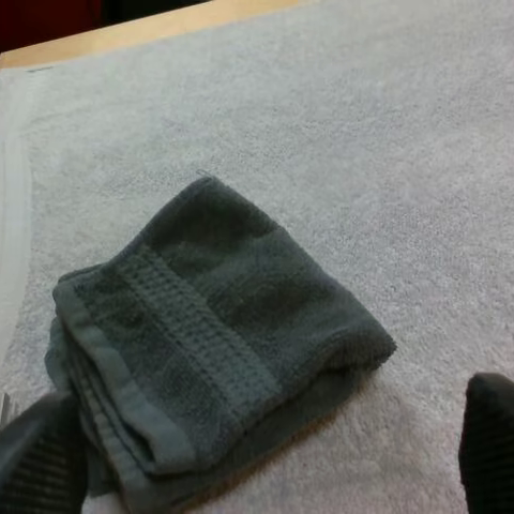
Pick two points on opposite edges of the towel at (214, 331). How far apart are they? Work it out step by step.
Physical span ≈ 13.8 cm
Edges: (87, 425), (312, 259)
Span in the image = √((312 - 87)² + (425 - 259)²) = 280 px
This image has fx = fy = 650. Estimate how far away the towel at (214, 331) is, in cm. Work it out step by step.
Depth = focal length × physical span / span in the image = 650 × 13.8 / 280 = 32.0 cm
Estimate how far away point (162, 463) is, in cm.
27.7
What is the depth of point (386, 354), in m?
0.304
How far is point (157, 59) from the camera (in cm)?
60.3
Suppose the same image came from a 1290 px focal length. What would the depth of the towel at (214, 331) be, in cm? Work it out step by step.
Depth = focal length × physical span / span in the image = 1290 × 13.8 / 280 = 63.6 cm
